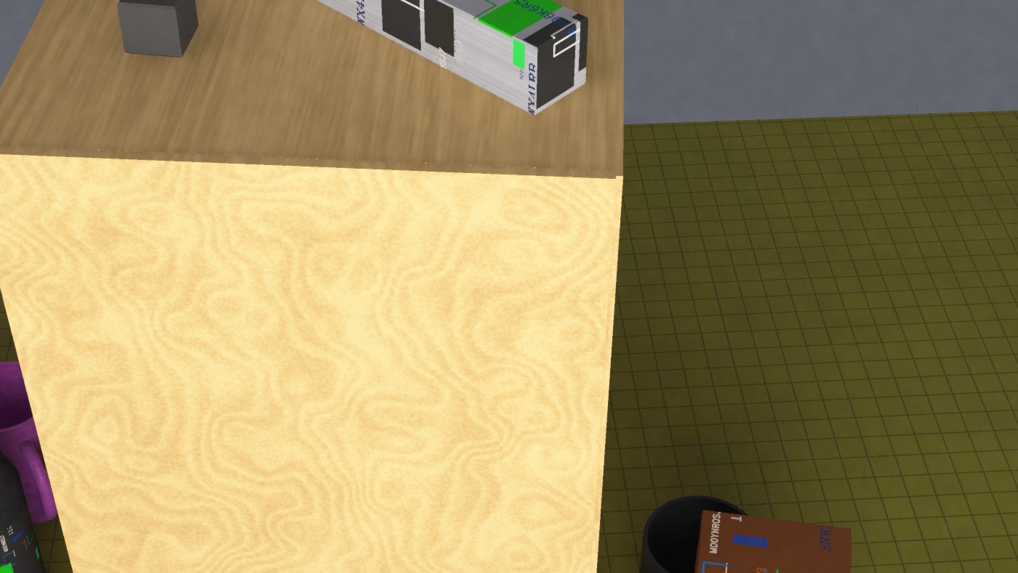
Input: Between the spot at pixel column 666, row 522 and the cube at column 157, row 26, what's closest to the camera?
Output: the cube at column 157, row 26
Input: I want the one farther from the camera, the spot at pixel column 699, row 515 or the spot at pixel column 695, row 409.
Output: the spot at pixel column 695, row 409
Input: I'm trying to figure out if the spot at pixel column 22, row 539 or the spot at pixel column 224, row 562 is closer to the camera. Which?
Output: the spot at pixel column 224, row 562
